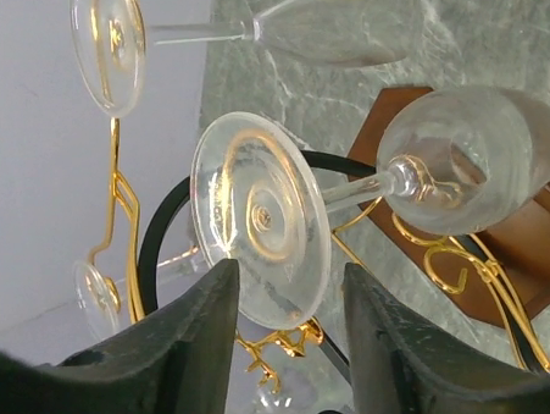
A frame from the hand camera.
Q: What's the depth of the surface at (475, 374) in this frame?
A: 68 millimetres
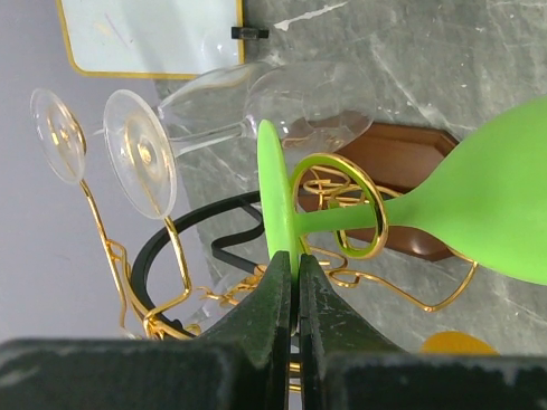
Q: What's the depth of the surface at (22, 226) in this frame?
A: 576 millimetres
